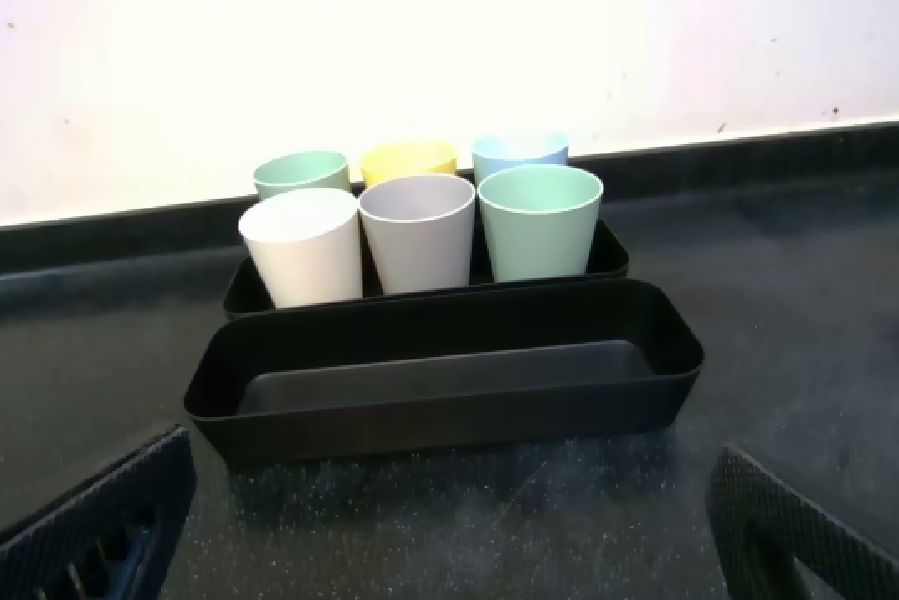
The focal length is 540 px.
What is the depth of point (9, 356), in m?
0.393
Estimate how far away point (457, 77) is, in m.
0.439
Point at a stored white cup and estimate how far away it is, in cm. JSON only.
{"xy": [305, 267], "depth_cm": 32.7}
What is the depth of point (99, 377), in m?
0.362
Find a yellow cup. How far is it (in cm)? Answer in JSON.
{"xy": [405, 158], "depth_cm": 41.1}
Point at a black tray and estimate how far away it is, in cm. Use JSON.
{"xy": [554, 359], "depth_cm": 32.8}
